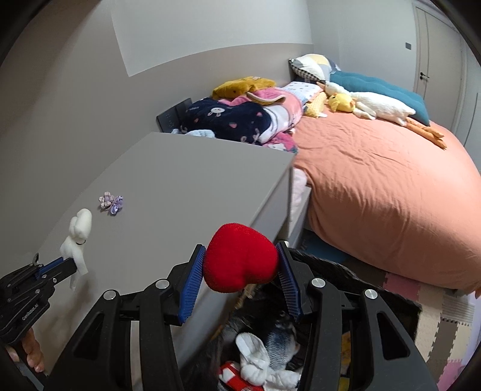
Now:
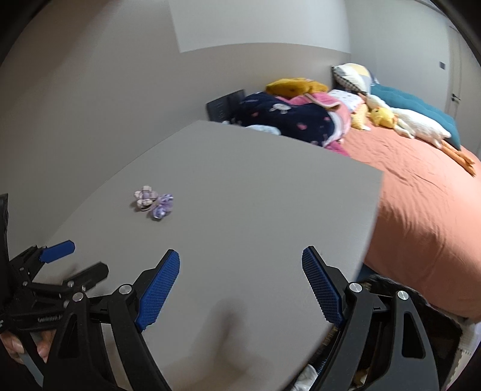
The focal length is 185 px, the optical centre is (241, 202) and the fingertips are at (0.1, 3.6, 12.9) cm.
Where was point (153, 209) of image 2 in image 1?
[110, 207]
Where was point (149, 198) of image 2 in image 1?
[109, 201]
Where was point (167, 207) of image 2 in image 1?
[119, 204]
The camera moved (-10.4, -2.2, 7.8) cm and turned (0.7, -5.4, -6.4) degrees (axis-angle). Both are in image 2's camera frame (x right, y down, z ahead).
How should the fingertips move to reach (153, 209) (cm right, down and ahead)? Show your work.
Same point in image 1: (110, 207)
Lens distortion: too large to triangulate
Depth by eye ≈ 25.0 cm
Right of the camera ≈ -12.9 cm
Down from the camera ≈ 1.0 cm
Offset = (right, down, depth) − fingertips = (-12.9, 1.0, 25.0) − (0.1, 3.6, 12.9) = (-13.0, -2.6, 12.1) cm
Is that point where the fingertips would close? no
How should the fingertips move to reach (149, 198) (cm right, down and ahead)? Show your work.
Same point in image 1: (109, 201)
Lens distortion: too large to triangulate
Depth by eye ≈ 27.1 cm
Right of the camera ≈ -14.7 cm
Down from the camera ≈ -0.6 cm
Offset = (right, down, depth) − fingertips = (-14.7, -0.6, 27.1) − (0.1, 3.6, 12.9) = (-14.8, -4.2, 14.2) cm
Is that point where the fingertips would close? no
